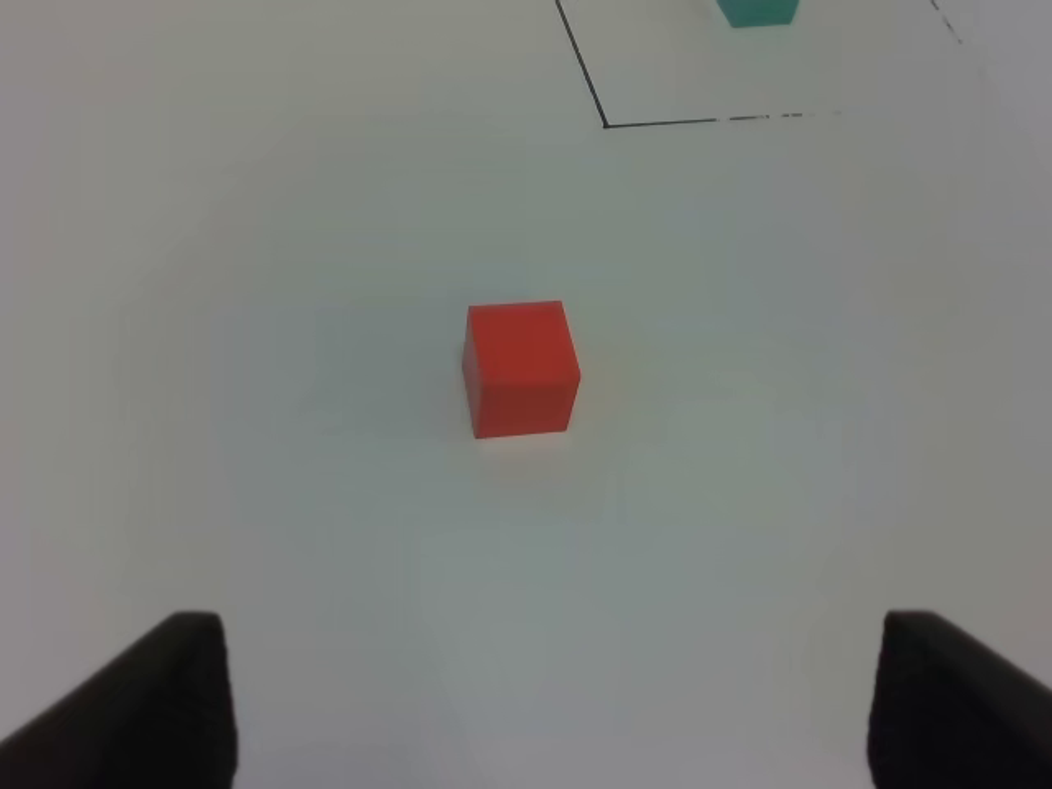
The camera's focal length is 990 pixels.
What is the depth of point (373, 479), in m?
0.326
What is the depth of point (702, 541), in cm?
32.5
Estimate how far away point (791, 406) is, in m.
0.359
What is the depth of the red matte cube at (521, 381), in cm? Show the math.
Physical span ≈ 4.5 cm
Edges: (515, 304), (526, 433)
Span in pixels = √((526 − 515)² + (433 − 304)²) = 129 px
Depth = focal length × physical span / span in pixels = 990 × 4.5 / 129 = 34.5 cm
